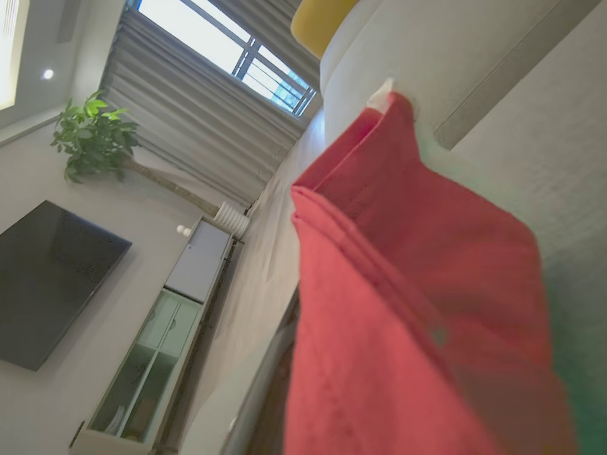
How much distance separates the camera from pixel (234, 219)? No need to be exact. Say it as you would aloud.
three hundred forty centimetres
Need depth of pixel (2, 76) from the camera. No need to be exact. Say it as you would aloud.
two hundred sixty-one centimetres
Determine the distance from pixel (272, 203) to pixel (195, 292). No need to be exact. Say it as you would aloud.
one hundred seven centimetres
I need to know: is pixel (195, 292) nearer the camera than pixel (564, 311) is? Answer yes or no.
no
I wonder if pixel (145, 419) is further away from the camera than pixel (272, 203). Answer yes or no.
no
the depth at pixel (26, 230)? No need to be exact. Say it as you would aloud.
two hundred thirty-one centimetres
